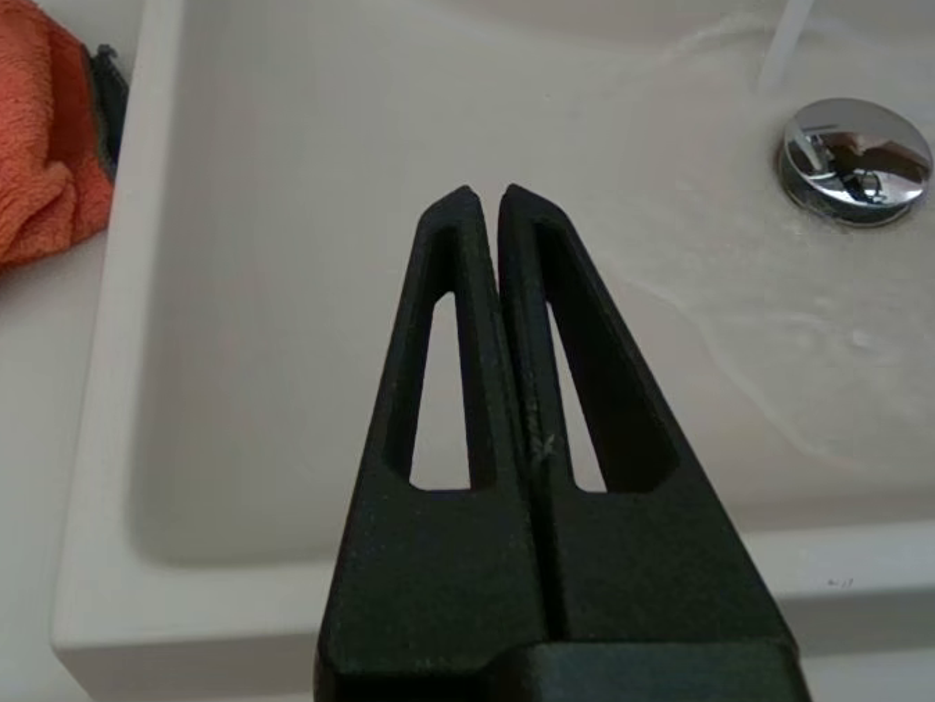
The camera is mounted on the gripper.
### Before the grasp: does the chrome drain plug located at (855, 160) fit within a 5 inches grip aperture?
yes

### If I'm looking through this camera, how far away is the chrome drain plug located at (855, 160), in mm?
418

